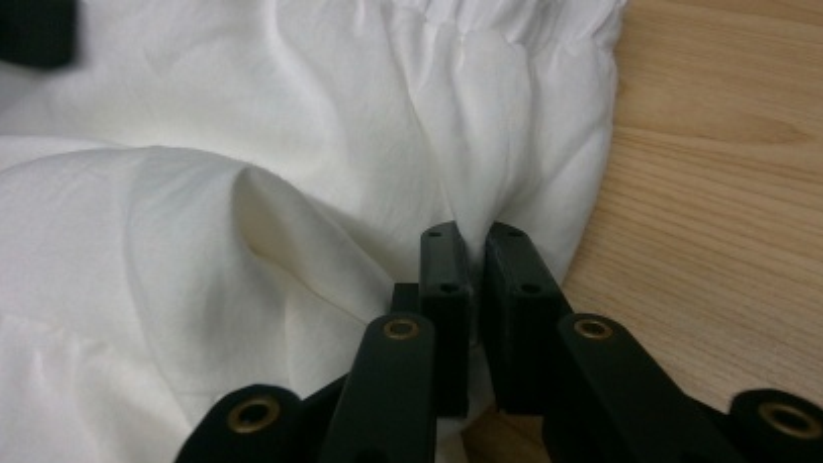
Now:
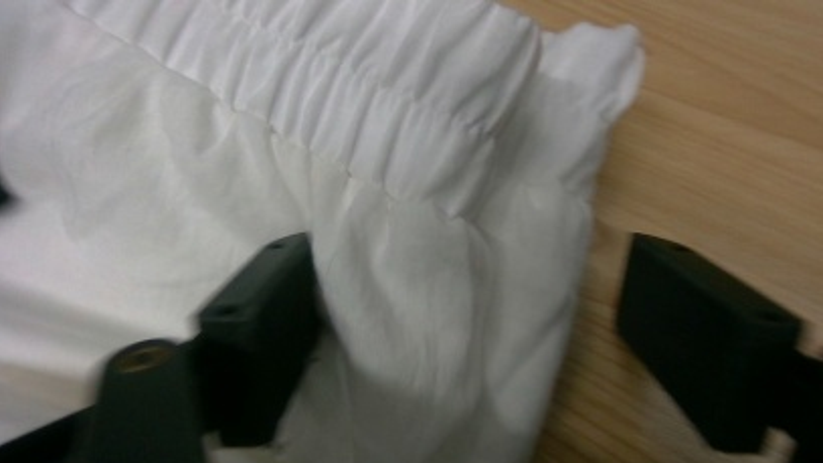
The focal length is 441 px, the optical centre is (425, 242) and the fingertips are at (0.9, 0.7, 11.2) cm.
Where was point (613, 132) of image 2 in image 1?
[625, 13]
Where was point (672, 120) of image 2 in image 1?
[669, 14]
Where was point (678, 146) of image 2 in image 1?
[675, 28]
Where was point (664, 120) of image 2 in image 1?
[663, 14]
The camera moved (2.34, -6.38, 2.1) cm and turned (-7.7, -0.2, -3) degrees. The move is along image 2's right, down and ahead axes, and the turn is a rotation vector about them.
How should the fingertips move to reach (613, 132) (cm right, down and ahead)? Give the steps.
Match in image 1: (625, 13)
Lens distortion: small
Without the rotation = (625, 13) rotated by (7.7, 0.2, 3) degrees = (658, -57)
Disparity in y = -57 − 132 = -189 px
Pixels from centre = -57 − 242 = -299 px
Depth = (focal length × move down − pixels from centre × move ahead) / disparity = (441 × (-6.38) − (-299) × 2.1) / (-189) = (-2813.58 − (-627.9)) / (-189) = -2185.68 / (-189) = 11.6 cm
Right of the camera = (x − centre x) × depth / focal length = (613 − 425) × 11.6 / 441 = 4.9 cm
Down from the camera = (y − centre y) × depth / focal length = (132 − 242) × 11.6 / 441 = -2.9 cm
Offset = (right, down, depth) − fingertips = (4.9, -2.9, 11.6) − (0.9, 0.7, 11.2) = (4.0, -3.6, 0.4) cm
Would the fingertips close on that exact spot? no
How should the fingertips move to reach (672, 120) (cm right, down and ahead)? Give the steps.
Match in image 1: (669, 14)
Lens distortion: small
Without the rotation = (669, 14) rotated by (7.7, 0.2, 3) degrees = (706, -53)
Disparity in y = -53 − 120 = -173 px
Pixels from centre = -53 − 242 = -295 px
Depth = (focal length × move down − pixels from centre × move ahead) / disparity = (441 × (-6.38) − (-295) × 2.1) / (-173) = (-2813.58 − (-619.5)) / (-173) = -2194.08 / (-173) = 12.7 cm
Right of the camera = (x − centre x) × depth / focal length = (672 − 425) × 12.7 / 441 = 7.1 cm
Down from the camera = (y − centre y) × depth / focal length = (120 − 242) × 12.7 / 441 = -3.5 cm
Offset = (right, down, depth) − fingertips = (7.1, -3.5, 12.7) − (0.9, 0.7, 11.2) = (6.2, -4.2, 1.5) cm
Would the fingertips close on that exact spot? no
